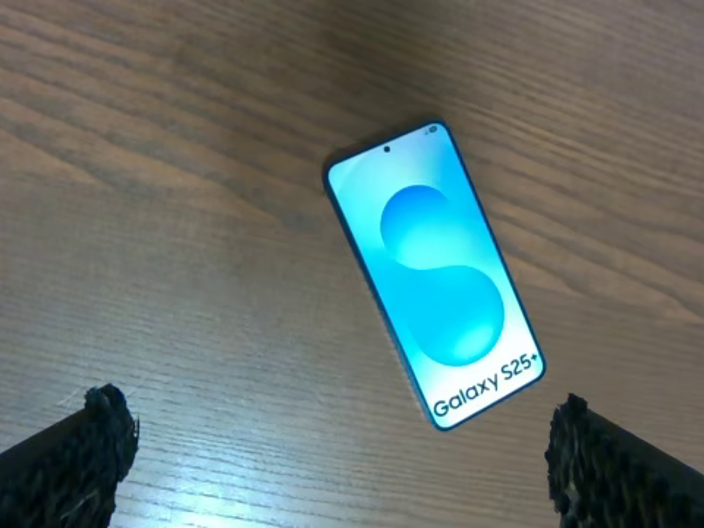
| pixel column 505, row 313 depth value | 27 cm |
| lens-to-pixel column 420, row 445 distance | 27 cm |
| pixel column 258, row 97 camera distance | 25 cm |
| viewer distance to pixel column 638, row 317 | 30 cm |
